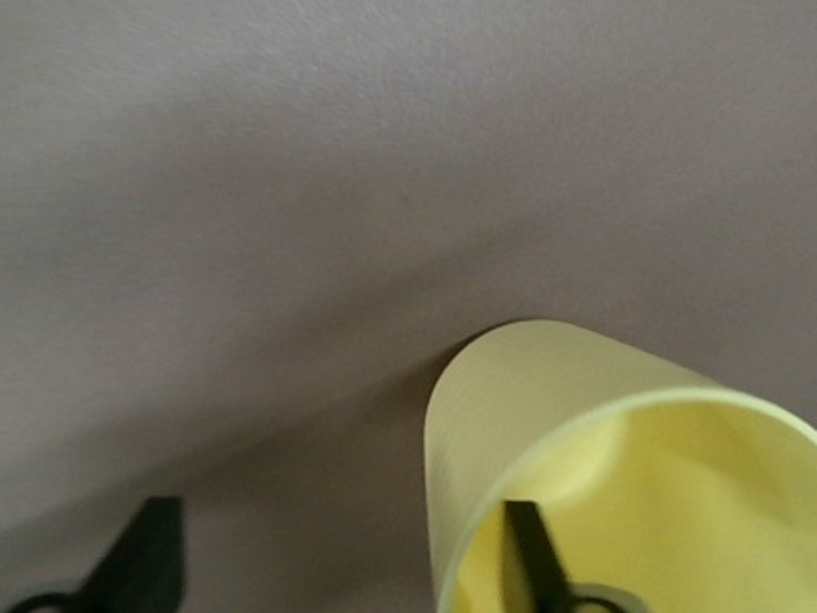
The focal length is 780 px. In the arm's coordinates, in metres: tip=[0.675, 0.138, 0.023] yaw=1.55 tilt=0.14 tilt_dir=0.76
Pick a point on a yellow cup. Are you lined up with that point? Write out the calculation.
Yellow cup: at (686, 492)
Going straight down, the gripper lands at: (337, 453)
Offset right in the picture ≈ 0.083 m
Offset up in the picture ≈ -0.004 m
Picture right, in the arm's axes = (cos(yaw), sin(yaw)) = (cos(1.55), sin(1.55)) = (0.021, 1.000)
Picture up, in the arm's axes = (-sin(yaw), cos(yaw)) = (-1.000, 0.021)
Move = offset right × picture right + offset up × picture up = 0.083 × (0.021, 1.000) + (-0.004) × (-1.000, 0.021) = (0.006, 0.083) m
New position = tip + move = (0.675, 0.138) + (0.006, 0.083) = (0.681, 0.221) m
Distance to move = √(0.006² + 0.083²) = 0.083 m
Lined up (within 0.02 m)? 0.083 ≥ 0.02, so no
